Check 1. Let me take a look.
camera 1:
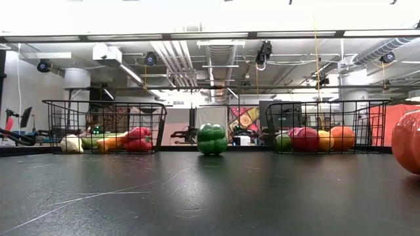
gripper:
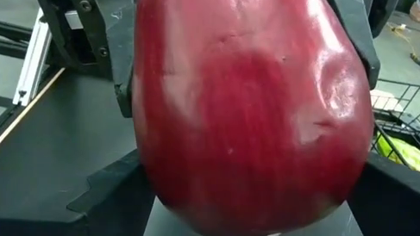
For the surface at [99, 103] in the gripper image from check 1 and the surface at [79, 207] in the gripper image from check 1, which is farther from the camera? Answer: The surface at [99, 103] in the gripper image from check 1
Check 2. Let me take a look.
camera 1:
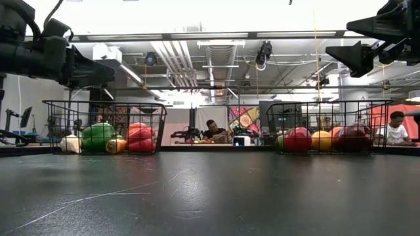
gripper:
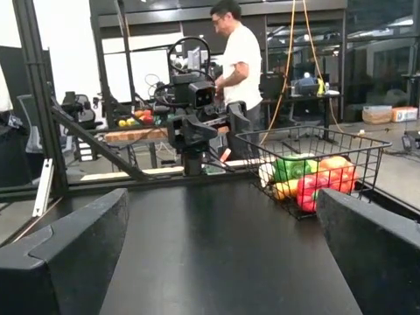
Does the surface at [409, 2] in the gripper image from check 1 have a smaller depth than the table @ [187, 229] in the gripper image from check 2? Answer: No
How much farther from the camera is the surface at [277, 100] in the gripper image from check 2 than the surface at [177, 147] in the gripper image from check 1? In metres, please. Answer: 3.751 meters
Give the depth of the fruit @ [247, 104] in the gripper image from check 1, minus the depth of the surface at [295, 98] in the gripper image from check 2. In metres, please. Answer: -3.878 meters
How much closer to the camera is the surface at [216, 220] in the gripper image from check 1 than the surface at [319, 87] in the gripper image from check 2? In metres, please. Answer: 4.103 meters
